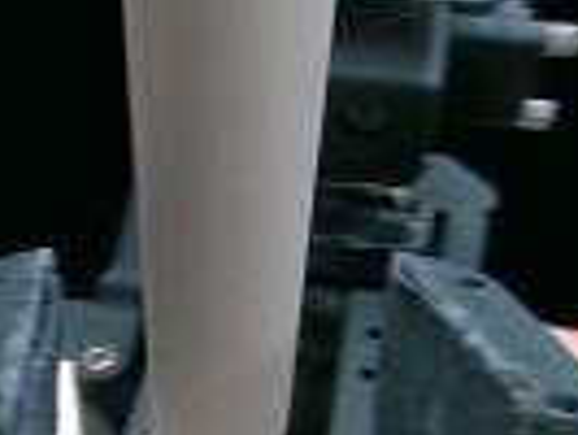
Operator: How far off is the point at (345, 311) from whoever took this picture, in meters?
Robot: 0.189 meters.
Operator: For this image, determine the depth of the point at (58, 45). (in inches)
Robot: 55.0 inches.
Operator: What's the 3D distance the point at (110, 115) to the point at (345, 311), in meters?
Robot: 1.308 meters.
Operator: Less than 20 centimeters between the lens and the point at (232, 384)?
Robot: Yes.
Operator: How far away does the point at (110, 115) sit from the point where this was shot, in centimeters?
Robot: 145.3 centimeters.
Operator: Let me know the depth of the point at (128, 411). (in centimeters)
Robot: 16.8 centimeters.
